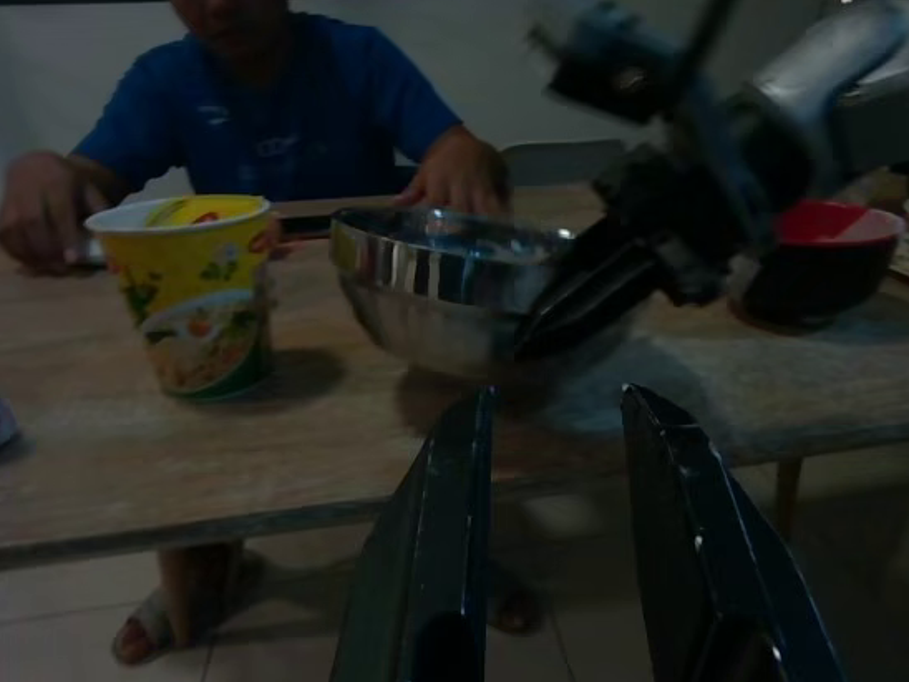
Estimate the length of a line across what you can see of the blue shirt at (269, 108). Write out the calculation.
True size: about 42.7 cm
Edges: (99, 120), (439, 97)
Apparent size = sqrt((439 - 99)^2 + (120 - 97)^2) = 341 px
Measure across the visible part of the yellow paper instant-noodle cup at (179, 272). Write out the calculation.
True size: about 10.9 cm
Edges: (176, 200), (185, 397)
Apparent size = sqrt((185 - 176)^2 + (397 - 200)^2) = 197 px
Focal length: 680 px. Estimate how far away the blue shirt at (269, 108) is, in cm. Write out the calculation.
Depth = focal length * true size / apparent size = 680 * 42.7 / 341 = 85.1 cm
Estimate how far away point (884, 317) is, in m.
0.473
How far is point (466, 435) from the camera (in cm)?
9.1
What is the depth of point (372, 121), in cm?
90.9
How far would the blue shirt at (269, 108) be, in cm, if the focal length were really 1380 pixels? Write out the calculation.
Depth = focal length * true size / apparent size = 1380 * 42.7 / 341 = 172.8 cm
